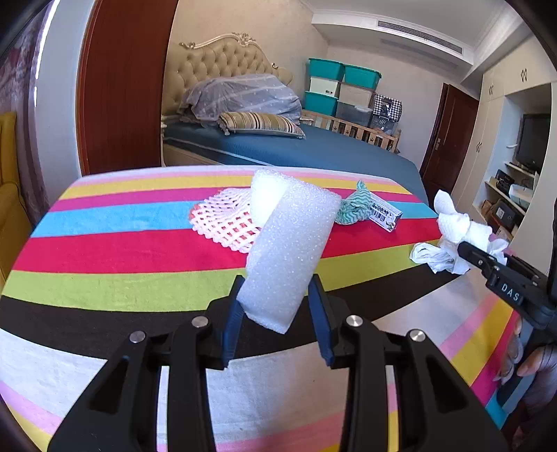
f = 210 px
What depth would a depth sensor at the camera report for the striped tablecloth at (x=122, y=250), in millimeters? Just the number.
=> 187
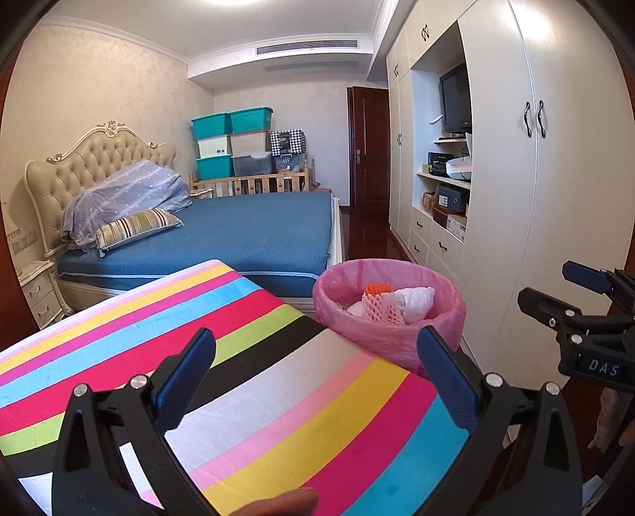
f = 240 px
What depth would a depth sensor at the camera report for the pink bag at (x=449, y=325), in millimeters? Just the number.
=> 287
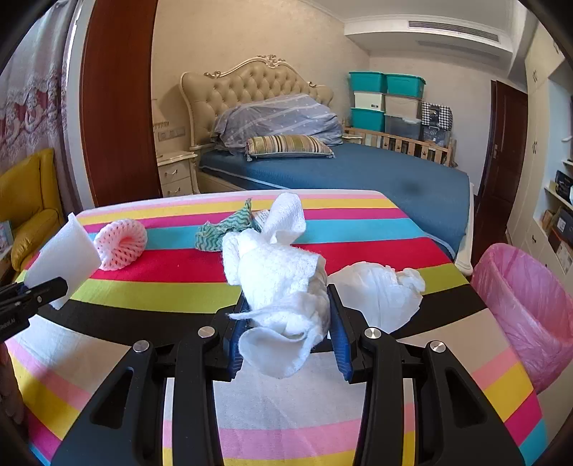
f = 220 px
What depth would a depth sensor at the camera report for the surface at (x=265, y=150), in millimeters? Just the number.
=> 1299
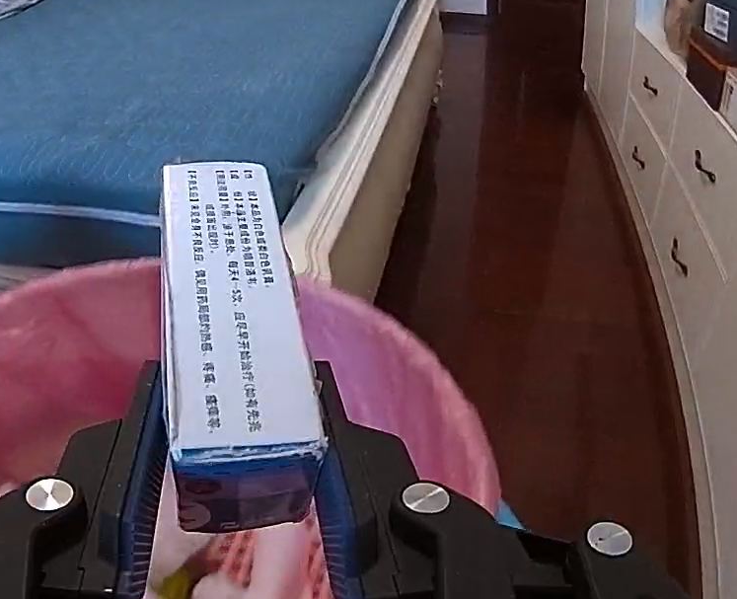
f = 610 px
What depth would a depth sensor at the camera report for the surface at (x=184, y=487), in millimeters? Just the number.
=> 96
